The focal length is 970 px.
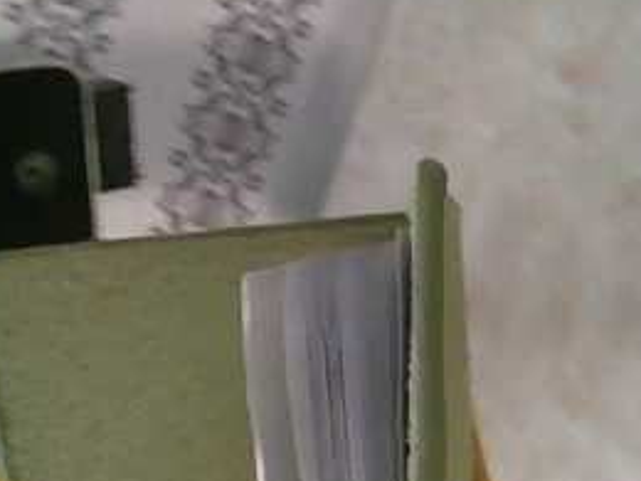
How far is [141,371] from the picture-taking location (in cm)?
13.0

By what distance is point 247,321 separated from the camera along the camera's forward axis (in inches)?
4.71

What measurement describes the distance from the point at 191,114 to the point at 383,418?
0.657 meters

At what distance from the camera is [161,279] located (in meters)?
0.130

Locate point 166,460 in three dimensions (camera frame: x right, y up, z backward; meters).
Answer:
(-0.020, -0.029, -0.129)

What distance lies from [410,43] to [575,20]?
214 mm

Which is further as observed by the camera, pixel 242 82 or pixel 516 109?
pixel 242 82

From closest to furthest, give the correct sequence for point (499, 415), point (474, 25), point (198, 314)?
point (198, 314) < point (499, 415) < point (474, 25)

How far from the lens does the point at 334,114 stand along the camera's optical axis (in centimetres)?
76.5

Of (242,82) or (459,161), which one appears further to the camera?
(242,82)

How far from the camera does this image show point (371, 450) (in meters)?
0.101

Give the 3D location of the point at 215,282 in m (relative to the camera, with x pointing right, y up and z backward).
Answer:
(-0.013, -0.006, -0.128)

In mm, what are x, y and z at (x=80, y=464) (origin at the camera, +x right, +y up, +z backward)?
(-32, -30, -130)

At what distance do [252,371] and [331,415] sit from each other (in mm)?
15

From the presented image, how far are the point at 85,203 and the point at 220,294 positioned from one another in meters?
0.089

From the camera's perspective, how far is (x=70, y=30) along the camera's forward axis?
0.712 metres

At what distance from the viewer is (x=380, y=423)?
0.101m

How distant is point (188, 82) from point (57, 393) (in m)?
0.623

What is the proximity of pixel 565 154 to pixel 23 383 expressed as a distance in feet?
1.043

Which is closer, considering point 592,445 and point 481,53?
point 592,445

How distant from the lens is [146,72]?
72.9 centimetres

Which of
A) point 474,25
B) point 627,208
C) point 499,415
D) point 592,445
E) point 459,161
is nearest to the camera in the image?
point 592,445

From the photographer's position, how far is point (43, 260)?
5.23 inches
